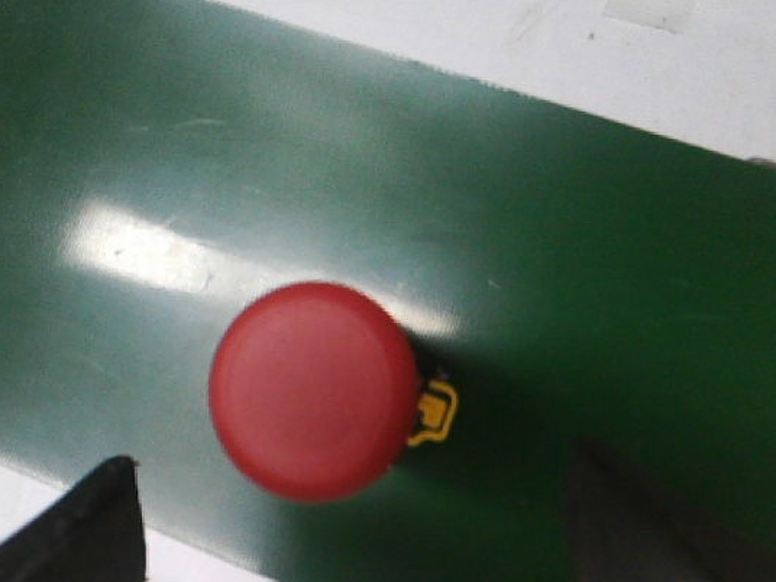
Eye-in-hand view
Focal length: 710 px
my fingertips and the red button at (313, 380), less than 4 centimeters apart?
Yep.
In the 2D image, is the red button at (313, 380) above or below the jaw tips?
Above.
